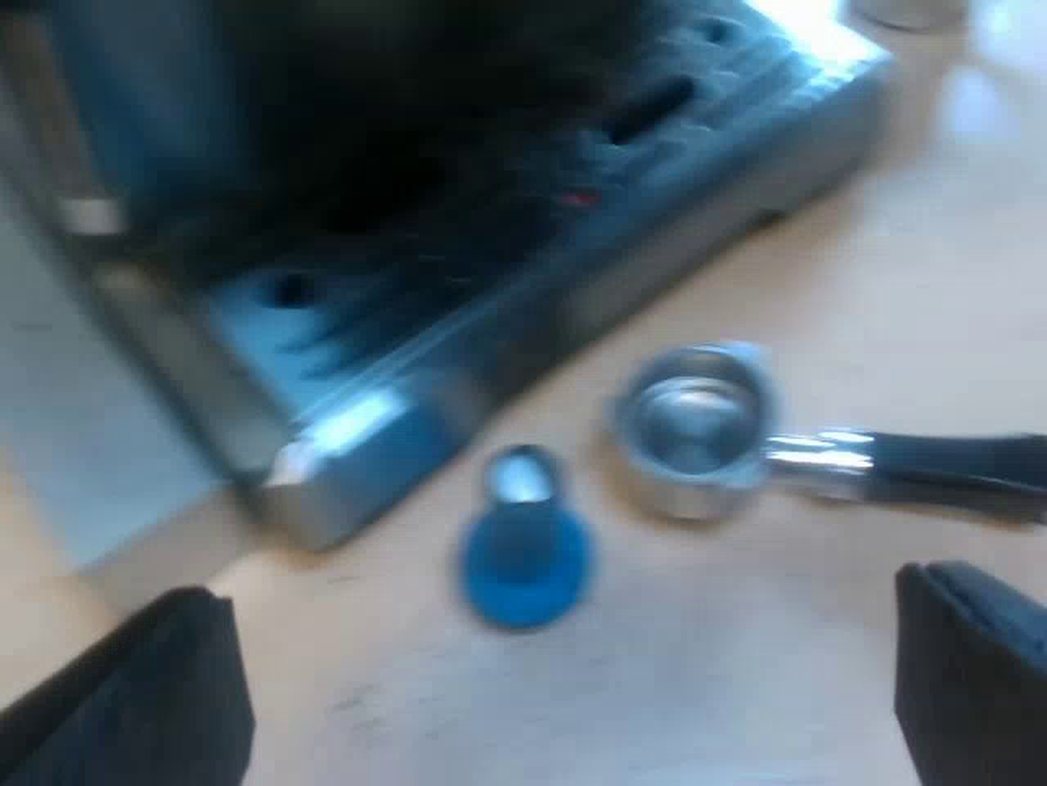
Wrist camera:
<question>How much is the width of the blue tamper? Tell me briefly.</question>
<answer>Around 1.8 inches, I'd say.</answer>
<question>At which pixel can you see a metal holder, and how far away, in inches?</question>
<answer>(700, 429), 15.0 inches</answer>
